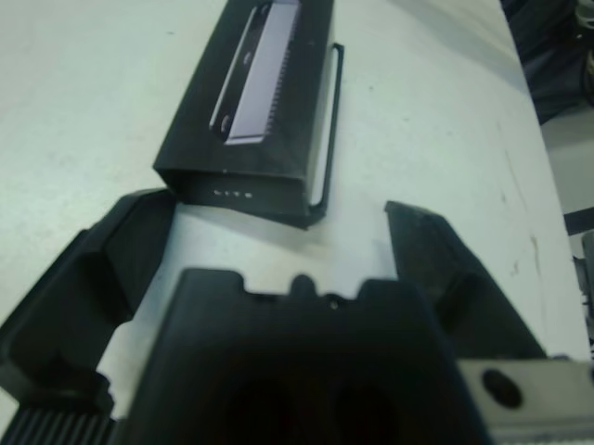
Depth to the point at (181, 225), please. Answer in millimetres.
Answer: 117 millimetres
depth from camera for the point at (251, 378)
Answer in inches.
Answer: 1.6 inches
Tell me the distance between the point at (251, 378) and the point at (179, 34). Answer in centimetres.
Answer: 17.2 centimetres
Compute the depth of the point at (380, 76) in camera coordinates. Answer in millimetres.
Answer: 189 millimetres
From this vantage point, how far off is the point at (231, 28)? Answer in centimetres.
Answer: 13.6 centimetres
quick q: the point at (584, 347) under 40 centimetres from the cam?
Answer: yes
